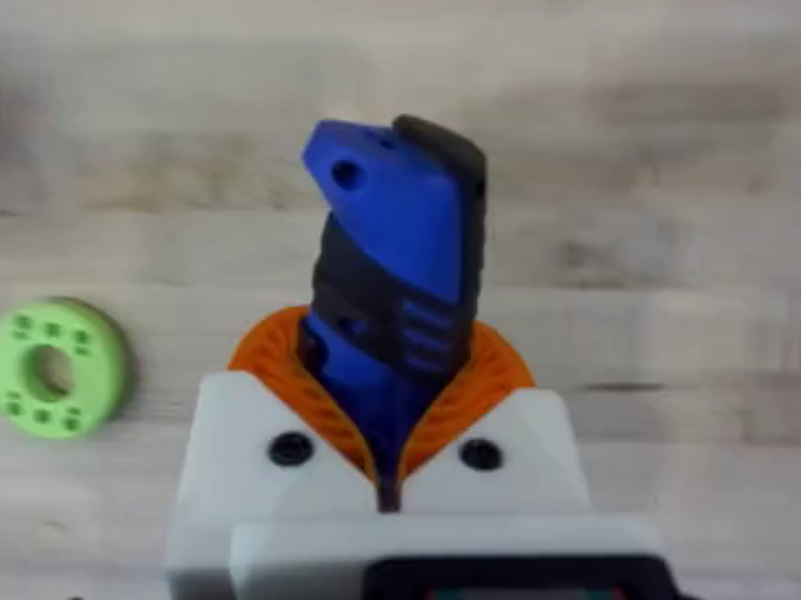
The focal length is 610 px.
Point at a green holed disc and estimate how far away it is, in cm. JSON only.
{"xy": [54, 330], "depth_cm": 38.3}
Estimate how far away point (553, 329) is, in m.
0.367
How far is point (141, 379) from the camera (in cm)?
39.9
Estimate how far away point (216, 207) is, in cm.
37.7
